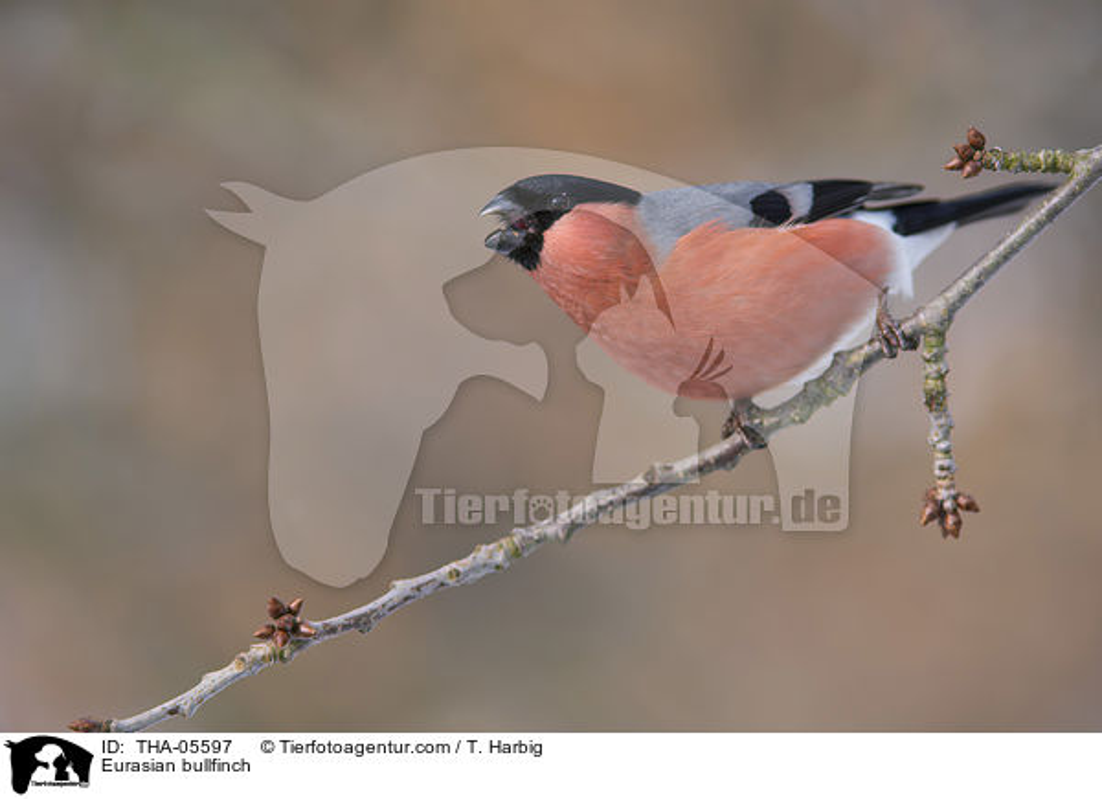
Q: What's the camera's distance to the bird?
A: approximately 13.8 in
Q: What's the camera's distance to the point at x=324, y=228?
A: approximately 16.7 in
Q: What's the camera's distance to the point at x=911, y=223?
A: approximately 14.7 in
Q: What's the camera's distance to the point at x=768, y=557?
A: approximately 16.2 in
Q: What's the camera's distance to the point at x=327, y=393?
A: approximately 17.0 in
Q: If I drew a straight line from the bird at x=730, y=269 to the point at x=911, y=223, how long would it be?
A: approximately 2.3 in
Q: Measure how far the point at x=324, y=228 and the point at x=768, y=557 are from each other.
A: approximately 6.8 in
